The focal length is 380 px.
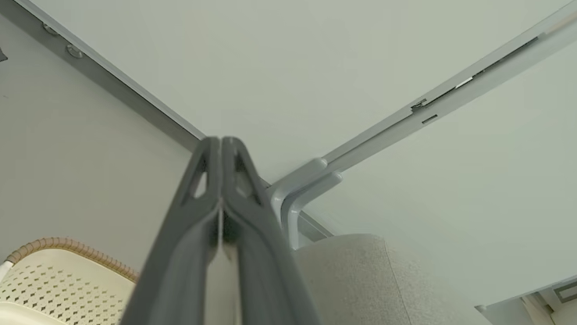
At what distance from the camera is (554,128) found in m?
0.973

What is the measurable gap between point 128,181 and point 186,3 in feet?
1.178

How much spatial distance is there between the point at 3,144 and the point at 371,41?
682mm

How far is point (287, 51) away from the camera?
2.478 ft

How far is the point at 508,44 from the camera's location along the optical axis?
2.659 feet

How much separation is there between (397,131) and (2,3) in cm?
89.8

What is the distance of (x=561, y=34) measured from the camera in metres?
0.811

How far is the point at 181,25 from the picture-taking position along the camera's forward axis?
0.685 m

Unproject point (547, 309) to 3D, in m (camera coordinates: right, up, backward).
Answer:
(2.537, -1.451, -4.394)

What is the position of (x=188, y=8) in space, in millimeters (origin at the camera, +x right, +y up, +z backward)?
(-180, 284, -665)

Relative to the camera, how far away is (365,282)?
657 mm

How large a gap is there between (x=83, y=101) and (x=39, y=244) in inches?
17.16

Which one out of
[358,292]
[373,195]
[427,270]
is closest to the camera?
[358,292]

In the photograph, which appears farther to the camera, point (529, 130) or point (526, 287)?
point (526, 287)

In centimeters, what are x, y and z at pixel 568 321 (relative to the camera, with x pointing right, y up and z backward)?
(267.1, -152.4, -429.1)

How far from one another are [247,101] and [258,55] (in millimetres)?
114

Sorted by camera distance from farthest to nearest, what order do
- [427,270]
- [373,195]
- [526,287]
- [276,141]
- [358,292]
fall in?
[526,287] > [373,195] > [276,141] > [427,270] > [358,292]

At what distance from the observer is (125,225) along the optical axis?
65.7 centimetres

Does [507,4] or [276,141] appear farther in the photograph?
[276,141]

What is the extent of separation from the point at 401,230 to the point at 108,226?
0.842m

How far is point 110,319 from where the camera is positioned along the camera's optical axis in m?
0.488

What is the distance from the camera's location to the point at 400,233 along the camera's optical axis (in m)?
1.205

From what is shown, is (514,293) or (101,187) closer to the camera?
(101,187)
